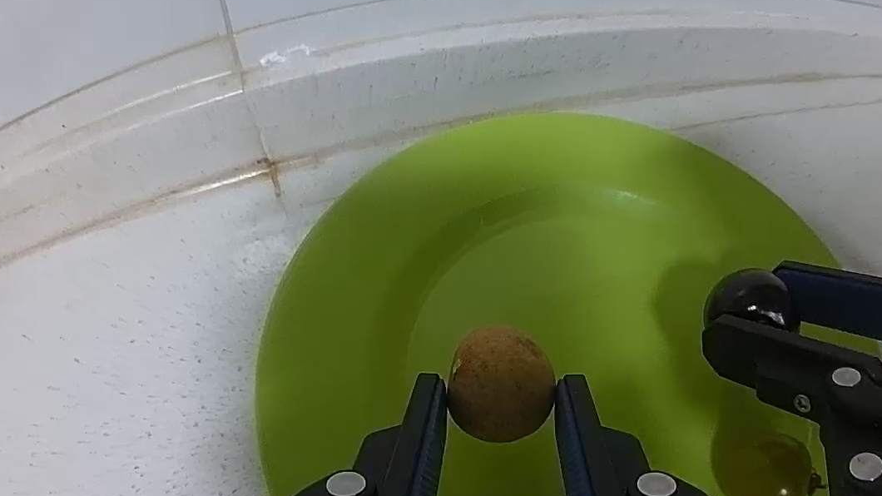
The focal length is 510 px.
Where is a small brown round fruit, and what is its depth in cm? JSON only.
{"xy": [502, 394], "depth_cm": 11.3}
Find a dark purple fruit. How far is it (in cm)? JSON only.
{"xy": [750, 299], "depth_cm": 13.2}
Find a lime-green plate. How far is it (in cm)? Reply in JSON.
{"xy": [374, 278], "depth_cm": 16.5}
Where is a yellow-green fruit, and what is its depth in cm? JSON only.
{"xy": [760, 465], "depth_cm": 12.6}
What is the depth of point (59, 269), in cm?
16.9
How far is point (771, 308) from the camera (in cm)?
13.0
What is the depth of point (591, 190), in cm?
20.1
